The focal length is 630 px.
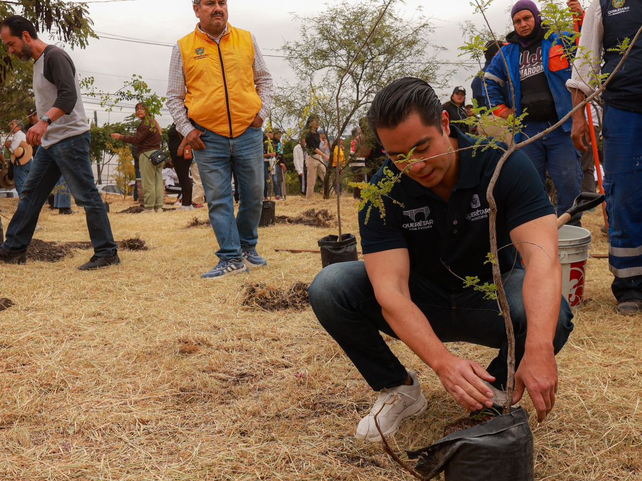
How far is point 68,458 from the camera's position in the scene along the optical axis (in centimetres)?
216

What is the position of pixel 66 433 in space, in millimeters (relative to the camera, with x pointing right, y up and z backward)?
(-891, -679, -2360)

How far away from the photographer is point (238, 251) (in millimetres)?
4971

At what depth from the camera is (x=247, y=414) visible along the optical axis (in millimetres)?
2425

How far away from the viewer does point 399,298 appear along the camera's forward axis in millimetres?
1876

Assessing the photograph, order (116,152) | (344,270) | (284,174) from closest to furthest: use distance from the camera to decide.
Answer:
(344,270) < (284,174) < (116,152)

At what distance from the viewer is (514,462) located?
1.56 m

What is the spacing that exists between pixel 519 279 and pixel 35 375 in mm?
2114

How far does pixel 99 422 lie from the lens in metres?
2.42

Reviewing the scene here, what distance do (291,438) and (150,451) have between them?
46 centimetres

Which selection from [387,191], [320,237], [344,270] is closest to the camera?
[387,191]

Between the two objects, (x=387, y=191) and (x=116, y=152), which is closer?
(x=387, y=191)

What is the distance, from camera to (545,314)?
1.69 m

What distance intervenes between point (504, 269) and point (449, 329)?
0.29 m

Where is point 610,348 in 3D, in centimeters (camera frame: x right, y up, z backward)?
(139, -52, -293)

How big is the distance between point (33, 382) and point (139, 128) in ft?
28.3

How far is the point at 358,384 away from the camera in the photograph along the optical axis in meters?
2.67

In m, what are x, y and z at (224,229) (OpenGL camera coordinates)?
(-0.72, 0.08, -4.87)

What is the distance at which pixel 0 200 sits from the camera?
50.1 feet

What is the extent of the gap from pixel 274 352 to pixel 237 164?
2.12 m

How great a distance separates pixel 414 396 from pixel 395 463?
32cm

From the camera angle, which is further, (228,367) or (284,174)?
(284,174)
